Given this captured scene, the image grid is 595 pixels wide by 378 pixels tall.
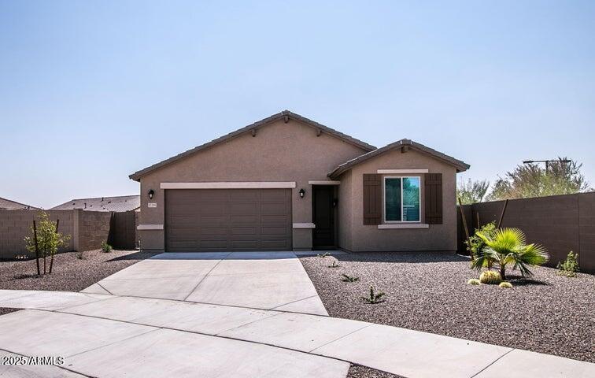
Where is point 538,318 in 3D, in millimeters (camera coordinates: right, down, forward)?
(3173, 1703, 6508)

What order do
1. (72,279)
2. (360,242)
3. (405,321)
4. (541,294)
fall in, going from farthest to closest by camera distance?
1. (360,242)
2. (72,279)
3. (541,294)
4. (405,321)

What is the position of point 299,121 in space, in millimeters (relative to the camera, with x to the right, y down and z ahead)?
(72, -2463, 18109)

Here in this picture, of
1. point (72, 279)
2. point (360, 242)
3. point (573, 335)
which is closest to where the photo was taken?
point (573, 335)

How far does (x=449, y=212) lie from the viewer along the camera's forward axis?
16031mm

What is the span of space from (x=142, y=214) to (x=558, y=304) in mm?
13972

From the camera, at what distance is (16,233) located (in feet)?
56.2

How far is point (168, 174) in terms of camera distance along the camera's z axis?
17797mm

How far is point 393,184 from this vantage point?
16078 millimetres

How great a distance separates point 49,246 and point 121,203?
2928 cm

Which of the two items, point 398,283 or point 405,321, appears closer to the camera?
point 405,321

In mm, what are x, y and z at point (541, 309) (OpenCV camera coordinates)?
(3447, 1698, 7000)

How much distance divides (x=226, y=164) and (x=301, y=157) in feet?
9.02

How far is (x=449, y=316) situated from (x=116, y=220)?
1758 cm

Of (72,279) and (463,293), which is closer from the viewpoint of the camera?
(463,293)

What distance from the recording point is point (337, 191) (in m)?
18.5

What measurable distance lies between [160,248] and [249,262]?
5.08 m

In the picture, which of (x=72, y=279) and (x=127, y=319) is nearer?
(x=127, y=319)

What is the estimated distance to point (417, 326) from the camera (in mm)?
6523

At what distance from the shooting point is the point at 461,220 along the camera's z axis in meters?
18.3

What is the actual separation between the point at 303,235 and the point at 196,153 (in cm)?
486

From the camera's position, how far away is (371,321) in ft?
22.7

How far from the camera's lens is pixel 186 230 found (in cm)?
1775
